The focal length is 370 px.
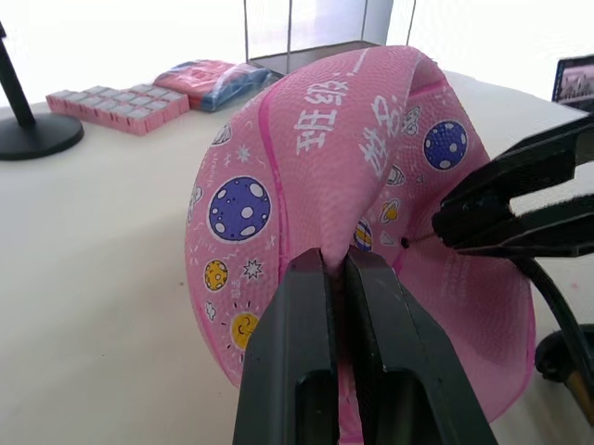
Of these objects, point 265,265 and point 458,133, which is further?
point 458,133

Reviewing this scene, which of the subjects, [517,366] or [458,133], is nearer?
[517,366]

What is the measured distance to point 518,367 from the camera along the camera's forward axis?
0.469ft

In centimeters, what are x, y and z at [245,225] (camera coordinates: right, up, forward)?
(-1.7, -0.1, 12.3)

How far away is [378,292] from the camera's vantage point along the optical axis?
0.237ft

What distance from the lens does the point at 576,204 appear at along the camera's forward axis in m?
0.124

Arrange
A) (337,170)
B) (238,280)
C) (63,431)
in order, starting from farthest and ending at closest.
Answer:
(63,431)
(238,280)
(337,170)

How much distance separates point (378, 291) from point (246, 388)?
31 mm

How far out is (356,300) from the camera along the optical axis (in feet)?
0.240

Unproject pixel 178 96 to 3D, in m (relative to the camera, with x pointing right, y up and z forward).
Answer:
(-0.153, 0.165, 0.478)

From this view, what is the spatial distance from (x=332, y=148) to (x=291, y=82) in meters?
0.038

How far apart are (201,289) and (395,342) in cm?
8.5

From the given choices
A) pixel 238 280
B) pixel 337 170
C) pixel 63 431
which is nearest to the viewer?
pixel 337 170

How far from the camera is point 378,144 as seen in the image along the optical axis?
102mm

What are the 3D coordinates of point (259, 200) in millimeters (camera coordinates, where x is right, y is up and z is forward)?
(-12, 7, 120)

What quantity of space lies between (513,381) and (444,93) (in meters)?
0.131

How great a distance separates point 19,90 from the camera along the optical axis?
37.3 cm

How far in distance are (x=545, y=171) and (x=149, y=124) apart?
40.7cm

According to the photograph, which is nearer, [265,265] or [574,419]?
[265,265]

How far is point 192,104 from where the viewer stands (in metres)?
0.488

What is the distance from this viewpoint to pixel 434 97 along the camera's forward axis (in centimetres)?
17.5

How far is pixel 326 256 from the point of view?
9.1 centimetres

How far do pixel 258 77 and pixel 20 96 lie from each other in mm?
313
